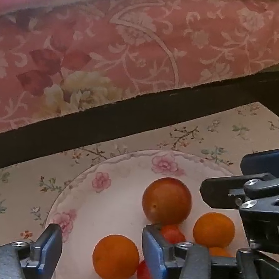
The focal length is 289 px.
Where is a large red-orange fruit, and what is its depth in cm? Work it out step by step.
Pixel: (165, 200)
Edges: (141, 202), (192, 202)
Apparent size = 192 − 141 = 51 px
Physical size ≈ 4.2 cm
Distance from the camera = focal length × physical size ÷ apparent size = 289 × 4.2 ÷ 51 = 23.8 cm
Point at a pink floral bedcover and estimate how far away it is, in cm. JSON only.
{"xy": [66, 60], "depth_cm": 28.7}
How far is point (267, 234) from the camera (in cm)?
9.4
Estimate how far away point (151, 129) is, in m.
0.352
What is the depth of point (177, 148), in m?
0.332
